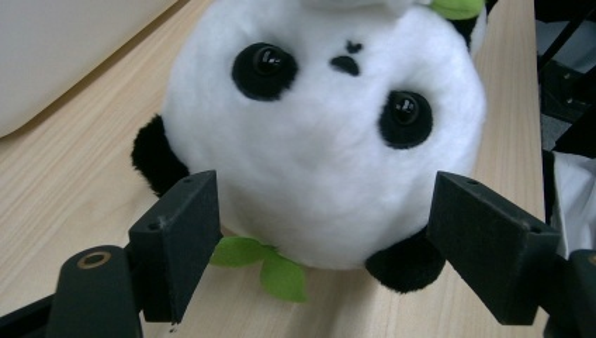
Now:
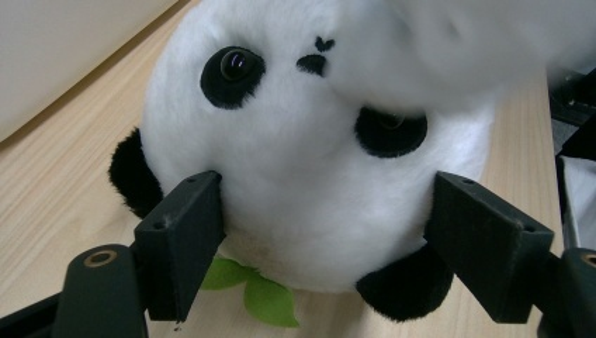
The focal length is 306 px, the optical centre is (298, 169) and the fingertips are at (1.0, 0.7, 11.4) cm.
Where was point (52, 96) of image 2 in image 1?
[65, 86]
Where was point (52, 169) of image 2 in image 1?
[66, 155]
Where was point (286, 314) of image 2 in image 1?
[296, 290]
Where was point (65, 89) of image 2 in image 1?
[76, 80]
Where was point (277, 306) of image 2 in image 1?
[290, 282]
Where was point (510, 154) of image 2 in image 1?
[500, 146]
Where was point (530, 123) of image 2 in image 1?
[519, 118]
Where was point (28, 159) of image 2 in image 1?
[43, 146]
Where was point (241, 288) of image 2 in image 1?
[258, 265]
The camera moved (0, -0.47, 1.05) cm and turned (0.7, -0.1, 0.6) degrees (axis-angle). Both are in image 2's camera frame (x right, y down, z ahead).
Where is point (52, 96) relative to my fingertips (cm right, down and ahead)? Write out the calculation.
In image 1: (65, 86)
Lens distortion: small
Without the rotation = (65, 86) rotated by (-0.7, 0.1, -0.6) degrees = (66, 93)
Disparity in x = 66 − 52 = 14 px
Pixels from centre = 66 − 298 = -232 px
Depth = (focal length × move right − pixels from centre × move ahead) / disparity = (306 × 0 − (-232) × 1.05) / 14 = (0 − (-243.6)) / 14 = 243.6 / 14 = 17.4 cm
Right of the camera = (x − centre x) × depth / focal length = (52 − 298) × 17.4 / 306 = -14.0 cm
Down from the camera = (y − centre y) × depth / focal length = (96 − 169) × 17.4 / 306 = -4.2 cm
Offset = (right, down, depth) − fingertips = (-14.0, -4.2, 17.4) − (1.0, 0.7, 11.4) = (-15.0, -4.9, 6.0) cm
Between the fingers? no
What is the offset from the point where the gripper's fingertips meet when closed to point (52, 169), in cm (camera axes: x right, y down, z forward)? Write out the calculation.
In image 1: (66, 155)
Lens distortion: small
Without the rotation = (66, 155) rotated by (-0.7, 0.1, -0.6) degrees = (67, 161)
Disparity in x = 67 − 52 = 15 px
Pixels from centre = 67 − 298 = -231 px
Depth = (focal length × move right − pixels from centre × move ahead) / disparity = (306 × 0 − (-231) × 1.05) / 15 = (0 − (-242.55)) / 15 = 242.55 / 15 = 16.2 cm
Right of the camera = (x − centre x) × depth / focal length = (52 − 298) × 16.2 / 306 = -13.0 cm
Down from the camera = (y − centre y) × depth / focal length = (169 − 169) × 16.2 / 306 = 0.0 cm
Offset = (right, down, depth) − fingertips = (-13.0, 0.0, 16.2) − (1.0, 0.7, 11.4) = (-14.0, -0.7, 4.8) cm
Between the fingers? no
